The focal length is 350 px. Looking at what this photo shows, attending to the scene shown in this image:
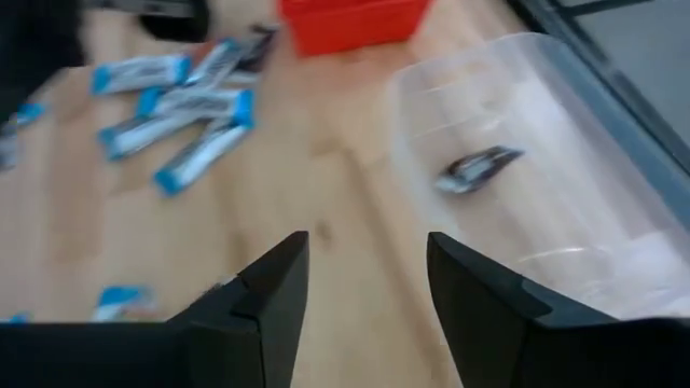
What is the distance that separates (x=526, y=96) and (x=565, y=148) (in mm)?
63

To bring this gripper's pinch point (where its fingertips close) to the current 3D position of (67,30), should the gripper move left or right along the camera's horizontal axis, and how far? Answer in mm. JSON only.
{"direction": "left", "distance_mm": 130}

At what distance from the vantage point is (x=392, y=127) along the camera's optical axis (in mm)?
321

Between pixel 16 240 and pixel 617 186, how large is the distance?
49.1cm

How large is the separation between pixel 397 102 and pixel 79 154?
293mm

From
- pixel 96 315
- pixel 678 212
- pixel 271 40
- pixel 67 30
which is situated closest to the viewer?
pixel 67 30

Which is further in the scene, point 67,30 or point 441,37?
point 441,37

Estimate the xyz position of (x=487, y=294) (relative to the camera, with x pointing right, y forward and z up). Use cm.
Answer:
(2.9, 7.0, -2.1)

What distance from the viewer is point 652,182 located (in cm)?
29.1

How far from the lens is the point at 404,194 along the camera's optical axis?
11.44 inches

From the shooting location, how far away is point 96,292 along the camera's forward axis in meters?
0.256

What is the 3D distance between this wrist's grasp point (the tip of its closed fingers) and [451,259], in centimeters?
2.8

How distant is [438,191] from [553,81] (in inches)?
7.03

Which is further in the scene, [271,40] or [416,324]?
[271,40]

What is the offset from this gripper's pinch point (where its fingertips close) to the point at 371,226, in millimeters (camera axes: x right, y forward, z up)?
(11, 170, -9)

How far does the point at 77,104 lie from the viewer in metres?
0.336

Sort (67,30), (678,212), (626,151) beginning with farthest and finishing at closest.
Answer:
(626,151), (678,212), (67,30)

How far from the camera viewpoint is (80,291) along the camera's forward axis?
25.7cm

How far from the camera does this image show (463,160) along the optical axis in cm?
28.2

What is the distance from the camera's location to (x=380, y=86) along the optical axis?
0.343 m

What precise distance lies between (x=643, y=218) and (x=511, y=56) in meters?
0.193

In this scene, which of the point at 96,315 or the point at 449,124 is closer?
the point at 96,315

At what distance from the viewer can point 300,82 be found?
0.346 meters

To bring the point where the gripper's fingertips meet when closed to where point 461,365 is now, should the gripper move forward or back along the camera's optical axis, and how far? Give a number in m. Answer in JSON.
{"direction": "back", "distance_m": 0.026}

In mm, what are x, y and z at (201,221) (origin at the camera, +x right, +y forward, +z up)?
(-115, 281, -24)

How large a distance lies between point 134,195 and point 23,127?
0.465 ft

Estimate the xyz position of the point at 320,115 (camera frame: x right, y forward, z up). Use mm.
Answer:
(-21, 327, 71)
